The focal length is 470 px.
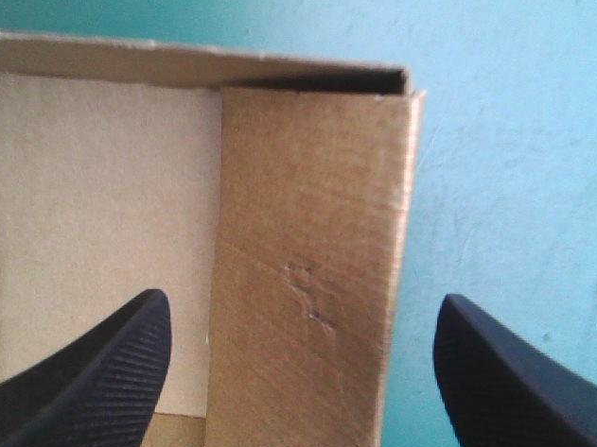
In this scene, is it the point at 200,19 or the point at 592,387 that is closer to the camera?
the point at 592,387

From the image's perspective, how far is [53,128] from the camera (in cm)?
25.3

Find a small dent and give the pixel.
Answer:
[307, 298]

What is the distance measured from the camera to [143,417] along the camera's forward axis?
10.7 centimetres

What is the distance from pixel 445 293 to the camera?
10.08 inches

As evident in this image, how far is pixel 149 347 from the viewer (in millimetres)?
107

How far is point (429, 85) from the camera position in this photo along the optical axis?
0.804 feet

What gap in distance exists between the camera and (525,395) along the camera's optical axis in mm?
80

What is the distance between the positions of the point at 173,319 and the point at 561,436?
0.222m

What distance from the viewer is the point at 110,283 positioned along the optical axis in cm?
26.0

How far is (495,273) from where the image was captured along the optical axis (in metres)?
0.253

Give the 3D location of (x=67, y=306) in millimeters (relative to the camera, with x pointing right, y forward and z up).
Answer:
(-128, 264, -46)

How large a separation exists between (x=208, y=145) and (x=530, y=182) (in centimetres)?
17.1

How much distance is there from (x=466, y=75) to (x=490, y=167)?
0.050 m

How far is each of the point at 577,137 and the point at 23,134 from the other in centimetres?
29.5

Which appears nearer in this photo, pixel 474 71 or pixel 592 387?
pixel 592 387

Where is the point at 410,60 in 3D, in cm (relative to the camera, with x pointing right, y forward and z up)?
(5.9, 24.4, 8.6)
